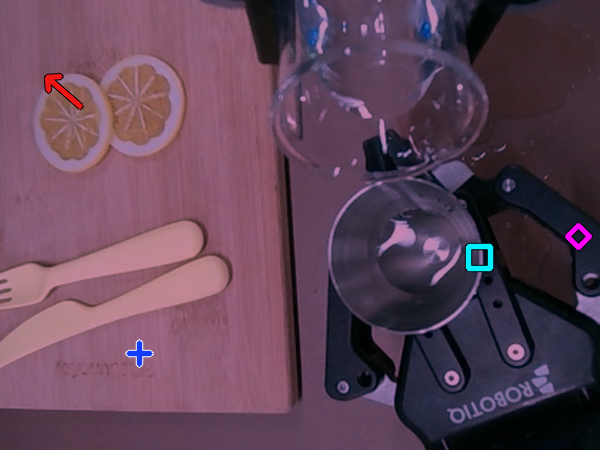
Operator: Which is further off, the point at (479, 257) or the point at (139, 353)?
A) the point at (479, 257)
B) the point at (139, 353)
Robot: B
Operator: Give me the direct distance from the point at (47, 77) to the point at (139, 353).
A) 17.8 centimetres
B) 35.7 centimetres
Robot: A
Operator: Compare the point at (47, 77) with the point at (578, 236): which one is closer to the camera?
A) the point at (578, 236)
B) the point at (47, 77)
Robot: A
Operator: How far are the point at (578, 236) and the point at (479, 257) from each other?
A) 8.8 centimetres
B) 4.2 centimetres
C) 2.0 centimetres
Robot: B
